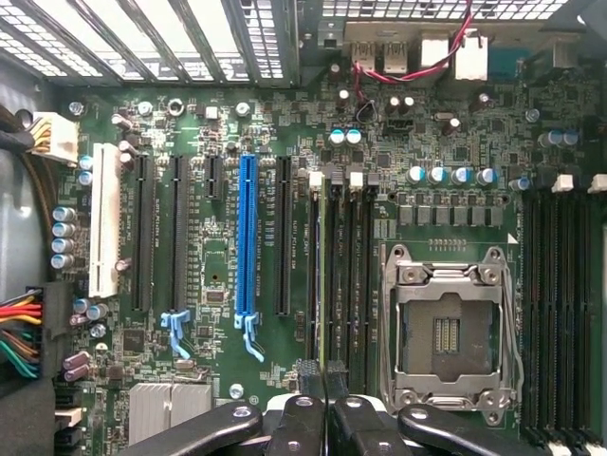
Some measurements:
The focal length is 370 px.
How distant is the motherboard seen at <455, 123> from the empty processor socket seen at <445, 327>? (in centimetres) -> 11.5 centimetres.
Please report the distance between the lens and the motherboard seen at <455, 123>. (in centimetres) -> 20.6 centimetres.
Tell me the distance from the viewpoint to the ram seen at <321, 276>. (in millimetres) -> 216 millimetres.
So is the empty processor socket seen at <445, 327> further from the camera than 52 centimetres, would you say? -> No.
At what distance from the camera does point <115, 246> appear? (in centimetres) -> 21.6 centimetres.
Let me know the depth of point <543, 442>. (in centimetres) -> 20.3 centimetres.
